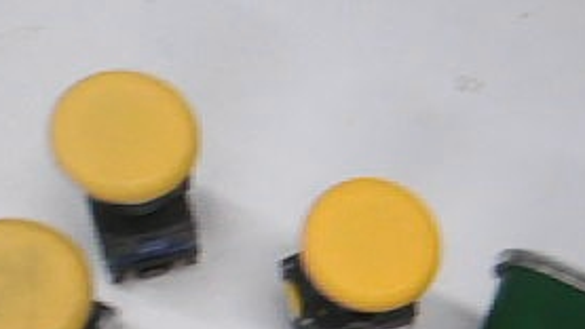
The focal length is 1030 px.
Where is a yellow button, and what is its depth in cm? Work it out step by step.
Pixel: (121, 127)
Endpoints: (51, 138), (197, 138)
Size in the image = 197 - 51 = 146 px
True size ≈ 3.7 cm
Distance from the camera = focal length * true size / size in the image = 1030 * 3.7 / 146 = 26.1 cm
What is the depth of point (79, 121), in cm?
27.3
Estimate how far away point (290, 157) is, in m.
0.363
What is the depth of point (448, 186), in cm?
37.0
